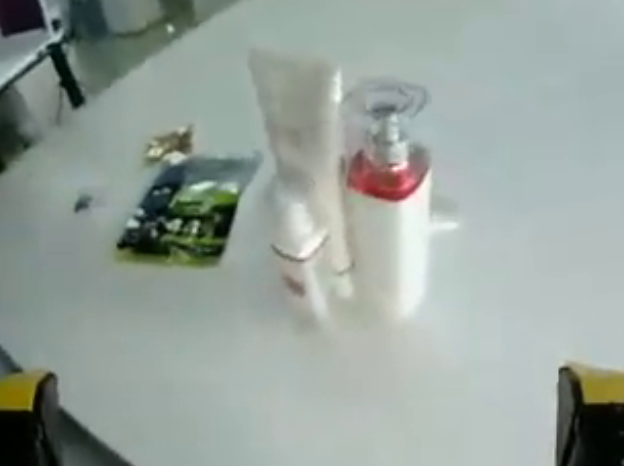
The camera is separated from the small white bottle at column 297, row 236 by 9 inches.
